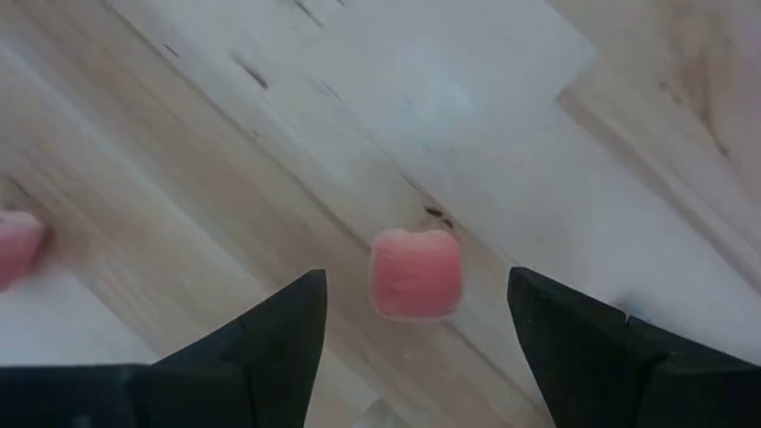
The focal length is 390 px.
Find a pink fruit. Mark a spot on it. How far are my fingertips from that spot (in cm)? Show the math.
Where the fingertips would meet: at (419, 281), depth: about 10.9 cm
Pink fruit: at (21, 231), depth: about 12.0 cm
Forward = object depth - fingertip depth = 12.0 - 10.9 = 1.1 cm
Right of the fingertips: about -12.4 cm
Down from the fingertips: about -1.4 cm
Distance = sqrt(forward^2 + right^2 + down^2) = sqrt(1.1^2 + (-12.4)^2 + (-1.4)^2) = 12.5 cm
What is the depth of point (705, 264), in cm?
12.4
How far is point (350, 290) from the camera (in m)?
0.129
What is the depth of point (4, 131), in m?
0.131
